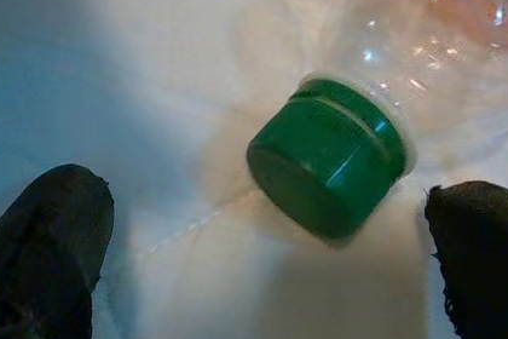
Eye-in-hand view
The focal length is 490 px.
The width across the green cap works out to 2.9 centimetres.
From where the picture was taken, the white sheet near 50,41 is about 13.4 centimetres away.
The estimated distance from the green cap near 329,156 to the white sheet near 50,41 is 8.4 centimetres.
